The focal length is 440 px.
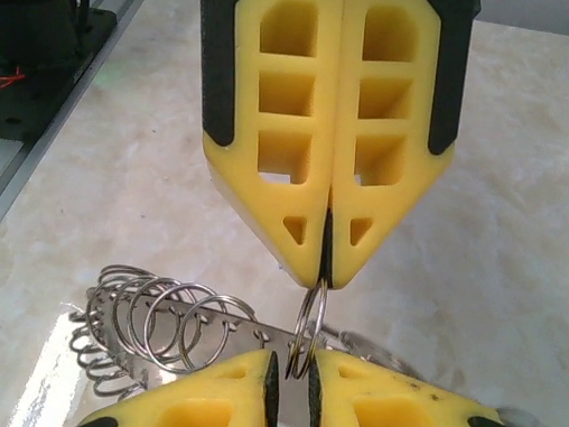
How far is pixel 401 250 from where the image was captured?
30.0 centimetres

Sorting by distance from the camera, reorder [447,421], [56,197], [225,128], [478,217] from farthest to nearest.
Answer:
[478,217] → [56,197] → [225,128] → [447,421]

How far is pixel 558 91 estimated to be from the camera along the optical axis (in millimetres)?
482

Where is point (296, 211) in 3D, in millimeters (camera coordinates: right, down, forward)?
(2, 0, 88)

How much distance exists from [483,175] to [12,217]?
1.149 feet

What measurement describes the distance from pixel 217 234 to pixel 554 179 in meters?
0.294

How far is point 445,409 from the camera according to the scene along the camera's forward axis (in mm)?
65

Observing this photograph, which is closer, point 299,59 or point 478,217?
point 299,59

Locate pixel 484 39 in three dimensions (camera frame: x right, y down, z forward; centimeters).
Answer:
(25.3, -22.0, 54.5)

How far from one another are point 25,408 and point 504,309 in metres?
0.273

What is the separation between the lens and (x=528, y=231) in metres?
0.329

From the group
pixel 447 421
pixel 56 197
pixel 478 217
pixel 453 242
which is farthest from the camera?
pixel 478 217

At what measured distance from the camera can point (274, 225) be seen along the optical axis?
8.8cm

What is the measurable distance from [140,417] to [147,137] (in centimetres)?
30.3

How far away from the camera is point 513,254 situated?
31.1 centimetres

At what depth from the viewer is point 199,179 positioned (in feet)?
1.047

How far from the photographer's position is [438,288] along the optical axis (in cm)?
28.3

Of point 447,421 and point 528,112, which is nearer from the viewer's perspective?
point 447,421

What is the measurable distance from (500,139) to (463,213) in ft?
0.388

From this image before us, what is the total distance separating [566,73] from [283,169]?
55.8cm

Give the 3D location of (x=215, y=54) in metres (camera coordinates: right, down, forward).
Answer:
(-0.013, -0.029, 0.081)

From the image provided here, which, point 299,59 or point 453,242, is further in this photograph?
point 453,242

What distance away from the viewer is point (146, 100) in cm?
37.2
